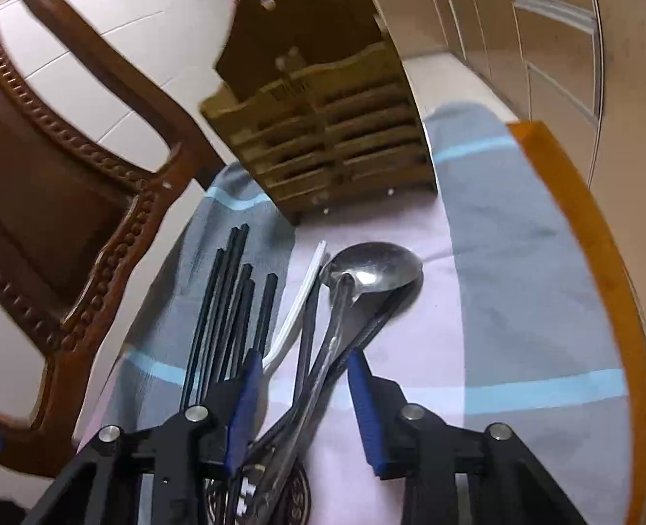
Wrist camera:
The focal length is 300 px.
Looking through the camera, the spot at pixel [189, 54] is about 90 cm away.
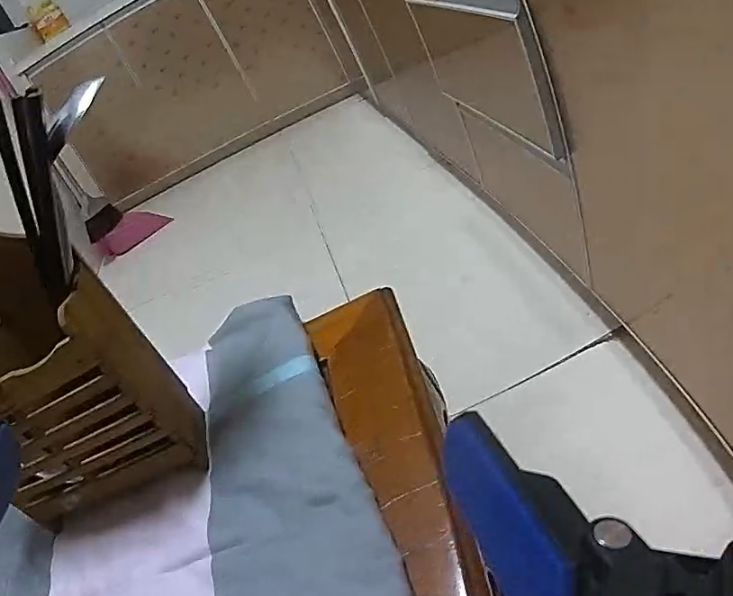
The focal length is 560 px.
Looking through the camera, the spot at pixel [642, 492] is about 62 cm away.
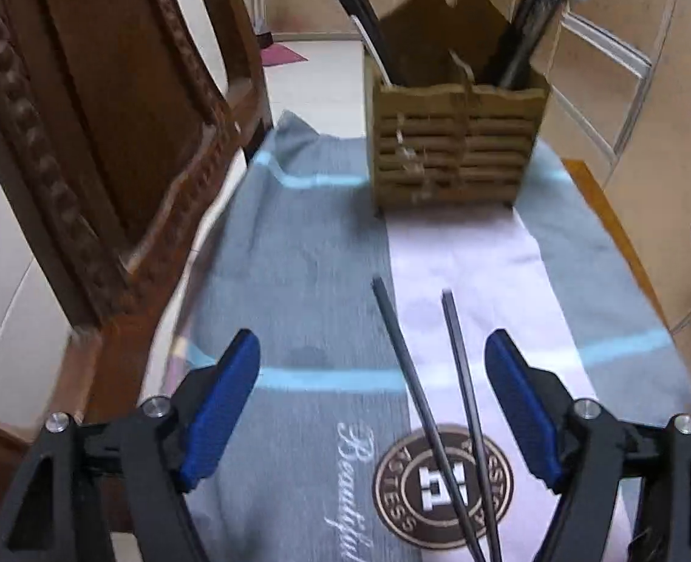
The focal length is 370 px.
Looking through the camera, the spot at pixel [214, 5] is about 26 cm away.
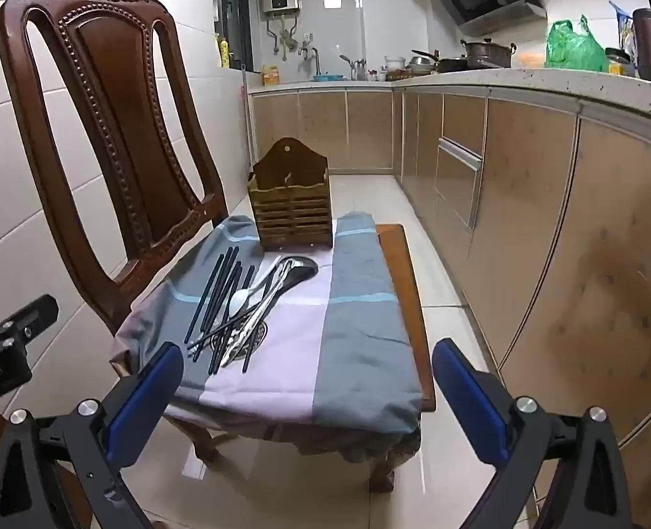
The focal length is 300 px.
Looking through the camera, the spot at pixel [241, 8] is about 199 cm away.
